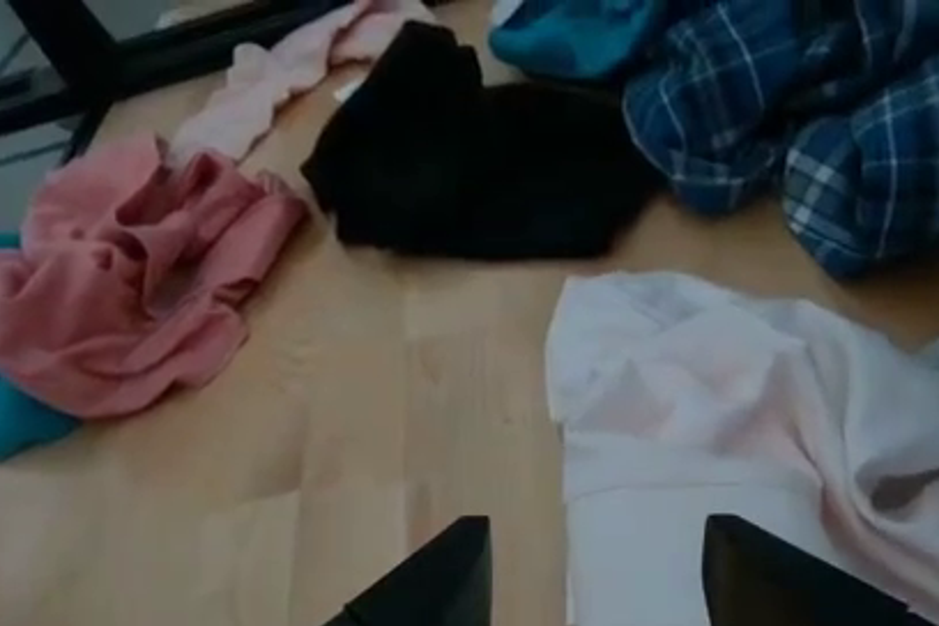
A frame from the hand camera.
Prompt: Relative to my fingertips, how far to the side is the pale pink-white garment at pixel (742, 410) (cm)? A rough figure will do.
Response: right: 5 cm

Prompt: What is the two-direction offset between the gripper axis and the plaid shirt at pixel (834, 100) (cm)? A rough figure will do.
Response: right: 12 cm and up: 7 cm

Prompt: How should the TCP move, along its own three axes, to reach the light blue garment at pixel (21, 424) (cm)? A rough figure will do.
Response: left: 24 cm, down: 7 cm and forward: 22 cm

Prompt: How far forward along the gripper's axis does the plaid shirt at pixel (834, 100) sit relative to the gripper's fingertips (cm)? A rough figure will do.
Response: 23 cm

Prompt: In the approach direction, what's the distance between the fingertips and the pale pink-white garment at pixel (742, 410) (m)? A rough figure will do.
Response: 0.10 m

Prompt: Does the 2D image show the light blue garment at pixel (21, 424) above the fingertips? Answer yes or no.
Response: yes

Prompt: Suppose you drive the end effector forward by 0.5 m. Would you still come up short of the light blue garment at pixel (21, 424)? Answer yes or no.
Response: no

